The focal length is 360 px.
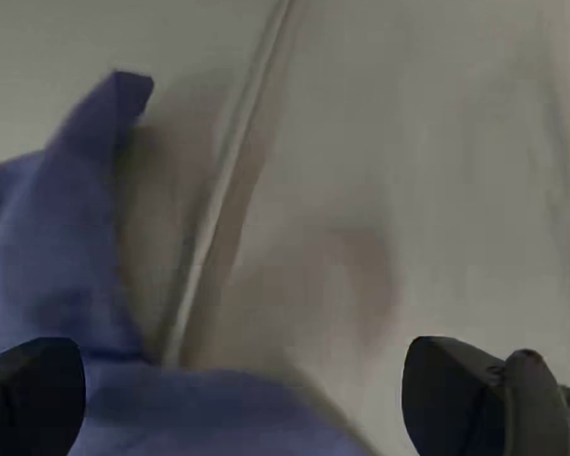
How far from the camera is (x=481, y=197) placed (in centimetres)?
14.0

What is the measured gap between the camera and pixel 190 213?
0.138 meters

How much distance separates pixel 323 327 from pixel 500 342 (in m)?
0.073

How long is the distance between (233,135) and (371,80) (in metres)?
0.069

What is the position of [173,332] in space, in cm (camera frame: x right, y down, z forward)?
(-4.0, 3.9, 12.5)

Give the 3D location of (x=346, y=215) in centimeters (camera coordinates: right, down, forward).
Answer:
(2.4, -0.5, 13.8)

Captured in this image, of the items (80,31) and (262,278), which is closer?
(262,278)

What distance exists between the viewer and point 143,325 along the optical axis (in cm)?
13.6

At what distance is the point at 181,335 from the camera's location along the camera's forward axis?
0.125 metres

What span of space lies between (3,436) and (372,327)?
0.396ft

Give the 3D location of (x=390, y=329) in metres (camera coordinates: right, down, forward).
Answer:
(0.039, 0.038, 0.127)

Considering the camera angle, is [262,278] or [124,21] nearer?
[262,278]

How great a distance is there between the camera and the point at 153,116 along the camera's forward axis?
15.0 centimetres

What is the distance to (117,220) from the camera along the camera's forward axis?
148 millimetres

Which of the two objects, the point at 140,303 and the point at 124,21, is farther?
the point at 124,21

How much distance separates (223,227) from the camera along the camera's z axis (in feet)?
0.448

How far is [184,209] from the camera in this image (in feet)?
0.454

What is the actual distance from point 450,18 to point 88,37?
0.694 ft

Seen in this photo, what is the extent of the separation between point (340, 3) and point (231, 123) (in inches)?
3.82

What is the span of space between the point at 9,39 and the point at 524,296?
328 mm

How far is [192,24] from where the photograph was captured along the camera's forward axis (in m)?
0.166
